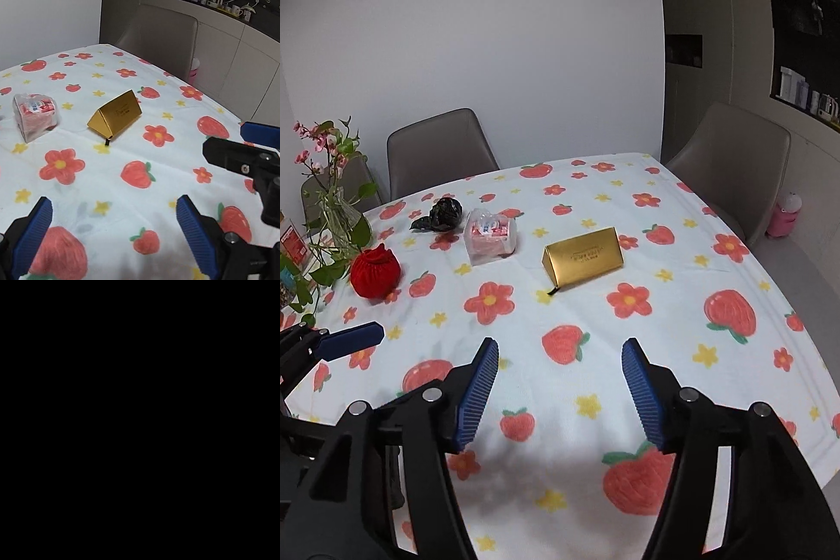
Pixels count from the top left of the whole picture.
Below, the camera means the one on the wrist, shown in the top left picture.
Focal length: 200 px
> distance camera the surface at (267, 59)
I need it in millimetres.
approx. 1425 mm
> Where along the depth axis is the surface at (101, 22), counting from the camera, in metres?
approx. 2.588 m
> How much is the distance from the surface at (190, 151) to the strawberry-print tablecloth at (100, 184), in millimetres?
approx. 172 mm
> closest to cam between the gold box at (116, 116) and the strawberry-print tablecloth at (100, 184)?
the strawberry-print tablecloth
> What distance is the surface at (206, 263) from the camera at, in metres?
approx. 0.070 m
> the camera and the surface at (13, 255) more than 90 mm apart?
no
